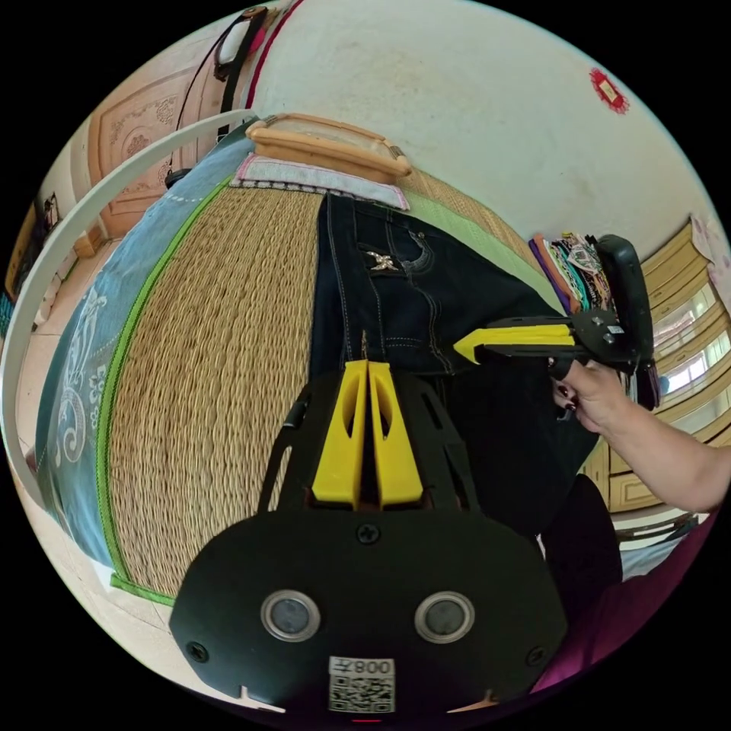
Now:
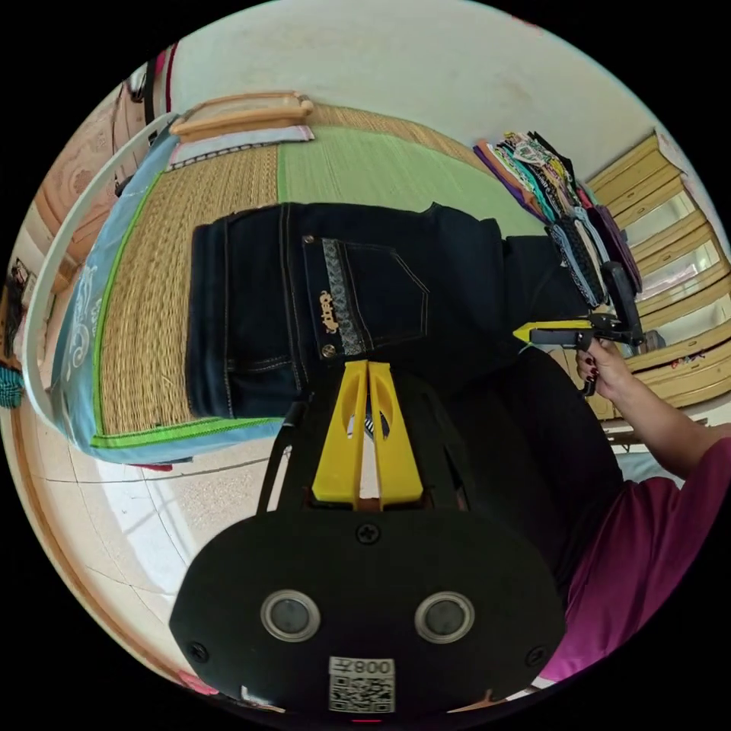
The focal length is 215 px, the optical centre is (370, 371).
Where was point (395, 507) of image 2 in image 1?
on the gripper
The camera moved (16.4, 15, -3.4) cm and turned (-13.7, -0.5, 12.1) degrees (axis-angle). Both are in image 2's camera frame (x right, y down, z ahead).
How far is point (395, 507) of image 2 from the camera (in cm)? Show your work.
Match in image 1: it moves with the camera, so can't triangulate
Depth by eye ≈ 6.2 cm
